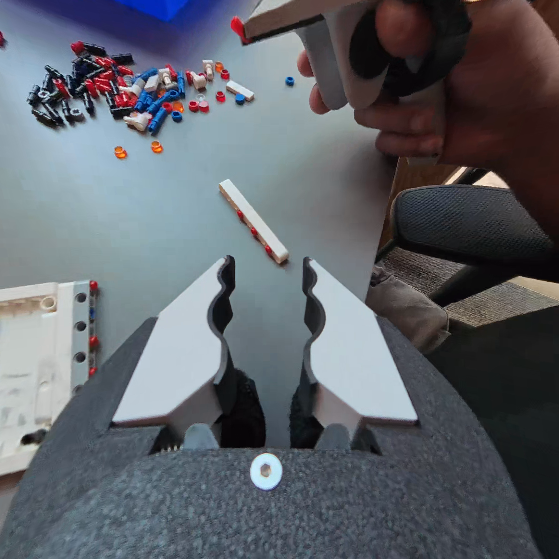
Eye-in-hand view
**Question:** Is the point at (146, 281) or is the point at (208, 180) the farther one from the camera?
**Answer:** It's the point at (208, 180).

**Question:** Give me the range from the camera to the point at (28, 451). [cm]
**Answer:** I'd estimate 11.2 centimetres.

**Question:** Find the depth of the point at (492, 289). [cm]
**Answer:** About 105.8 centimetres.

